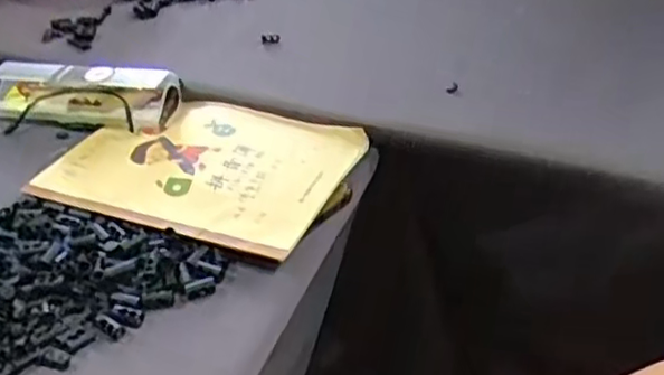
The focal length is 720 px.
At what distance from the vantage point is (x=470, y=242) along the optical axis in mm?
590

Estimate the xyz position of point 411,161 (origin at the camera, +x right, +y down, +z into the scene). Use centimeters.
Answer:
(6.0, -1.9, 54.5)

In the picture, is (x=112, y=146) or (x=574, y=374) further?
(x=574, y=374)

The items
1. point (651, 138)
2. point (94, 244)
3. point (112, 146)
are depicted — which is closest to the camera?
point (94, 244)

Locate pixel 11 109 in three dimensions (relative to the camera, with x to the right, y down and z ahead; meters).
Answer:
(-0.267, -0.065, 0.612)

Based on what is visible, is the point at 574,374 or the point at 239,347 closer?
the point at 239,347

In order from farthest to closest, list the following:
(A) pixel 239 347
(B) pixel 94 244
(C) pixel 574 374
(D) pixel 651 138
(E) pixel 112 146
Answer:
(D) pixel 651 138 → (C) pixel 574 374 → (E) pixel 112 146 → (B) pixel 94 244 → (A) pixel 239 347

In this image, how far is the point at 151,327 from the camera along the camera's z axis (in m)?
0.430

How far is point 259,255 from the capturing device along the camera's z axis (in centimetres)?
45.6

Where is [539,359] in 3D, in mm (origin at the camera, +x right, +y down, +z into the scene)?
(195, 162, 676)

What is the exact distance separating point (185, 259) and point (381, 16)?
1.867 feet

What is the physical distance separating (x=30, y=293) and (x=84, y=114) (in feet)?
0.655

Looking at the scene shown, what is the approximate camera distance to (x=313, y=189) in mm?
504

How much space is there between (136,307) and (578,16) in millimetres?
674

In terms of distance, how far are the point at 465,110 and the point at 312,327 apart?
26.37 inches

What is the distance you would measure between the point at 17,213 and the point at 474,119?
85.8cm

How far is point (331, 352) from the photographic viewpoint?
2.692ft

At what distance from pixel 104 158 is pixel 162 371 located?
0.199 m

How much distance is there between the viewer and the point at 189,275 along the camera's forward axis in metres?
0.449

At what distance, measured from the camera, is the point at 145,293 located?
441mm

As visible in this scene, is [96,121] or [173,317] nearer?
[173,317]

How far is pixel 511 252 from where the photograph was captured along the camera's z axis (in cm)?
57.6

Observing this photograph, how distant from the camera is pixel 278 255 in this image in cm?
45.3
